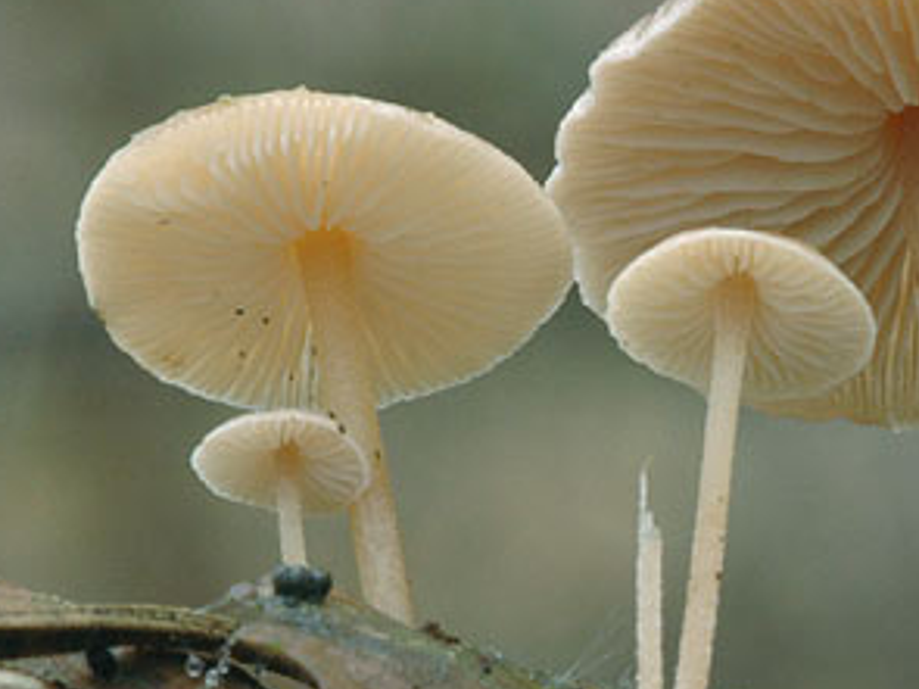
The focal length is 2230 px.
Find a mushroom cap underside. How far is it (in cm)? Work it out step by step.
Pixel: (291, 188)
Endpoints: (79, 238), (565, 250)
Apparent size = √((565 − 79)² + (250 − 238)²) = 486 px
Physical size ≈ 1.6 cm
Distance from the camera = focal length × physical size / apparent size = 2230 × 1.6 / 486 = 7.3 cm
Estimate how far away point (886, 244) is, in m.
0.081
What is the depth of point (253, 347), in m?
0.080
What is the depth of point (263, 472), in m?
0.070
